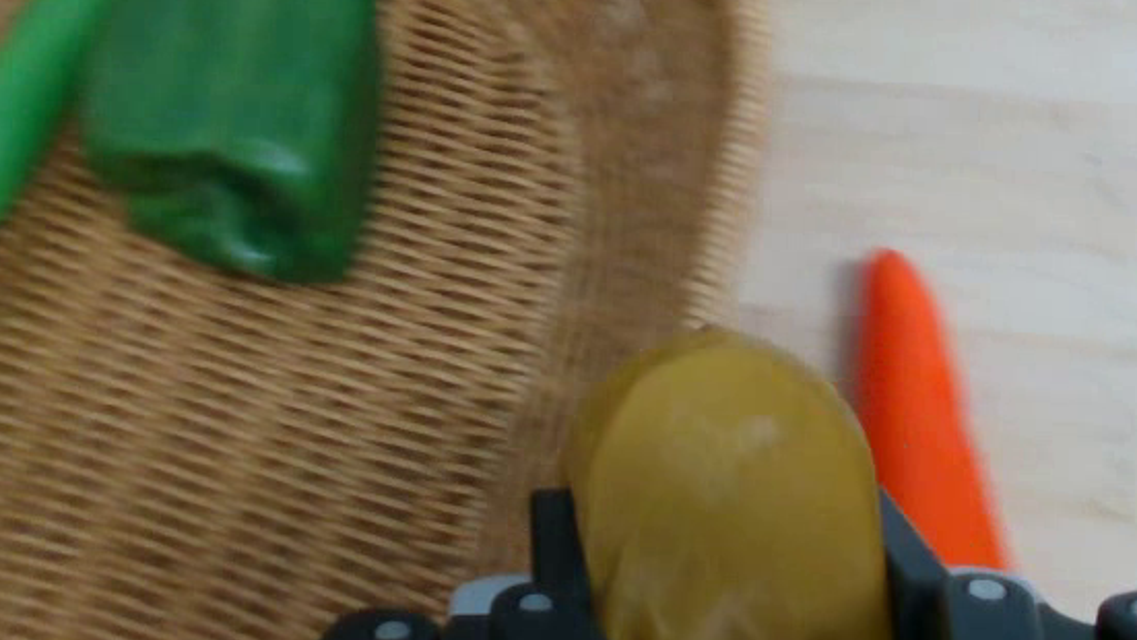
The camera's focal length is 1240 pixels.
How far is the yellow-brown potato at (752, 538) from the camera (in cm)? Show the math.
Physical size ≈ 3.8 cm
Endpoints: (584, 556), (880, 526)
Apparent size = √((880 − 584)² + (556 − 526)²) = 298 px
Depth = focal length × physical size / apparent size = 1240 × 3.8 / 298 = 15.8 cm
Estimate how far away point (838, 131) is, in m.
0.36
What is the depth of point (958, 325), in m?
0.34
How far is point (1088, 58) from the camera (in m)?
0.36
